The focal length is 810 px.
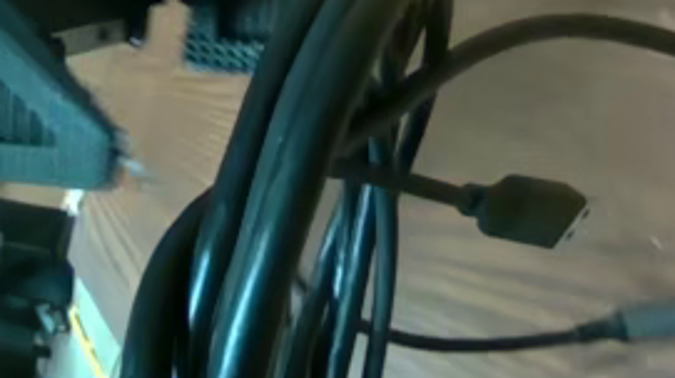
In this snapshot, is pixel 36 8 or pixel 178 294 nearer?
pixel 178 294

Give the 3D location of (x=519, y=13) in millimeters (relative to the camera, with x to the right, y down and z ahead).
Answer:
(80, -80, 378)

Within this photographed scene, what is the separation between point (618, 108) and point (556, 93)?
3.2 cm

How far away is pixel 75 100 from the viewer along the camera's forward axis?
15.3cm

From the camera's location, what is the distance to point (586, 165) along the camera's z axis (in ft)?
1.096

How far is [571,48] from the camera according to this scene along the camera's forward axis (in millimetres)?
349

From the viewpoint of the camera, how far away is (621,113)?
1.065ft

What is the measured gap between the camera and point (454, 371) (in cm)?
37.5

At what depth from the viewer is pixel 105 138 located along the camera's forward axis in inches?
5.96

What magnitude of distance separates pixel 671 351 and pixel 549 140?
9.7cm

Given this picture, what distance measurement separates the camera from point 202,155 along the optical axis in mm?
647

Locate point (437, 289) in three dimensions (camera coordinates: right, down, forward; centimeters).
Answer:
(4.4, 4.6, 39.2)

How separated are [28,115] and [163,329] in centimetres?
10.3

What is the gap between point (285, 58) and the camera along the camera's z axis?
3.25 inches

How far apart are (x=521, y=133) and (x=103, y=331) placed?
0.558 meters

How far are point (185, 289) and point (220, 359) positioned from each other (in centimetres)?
1.1

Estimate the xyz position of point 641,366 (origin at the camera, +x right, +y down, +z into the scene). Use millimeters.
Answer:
(102, 61, 302)

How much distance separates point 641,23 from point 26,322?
142.56 inches

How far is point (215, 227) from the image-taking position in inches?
3.03
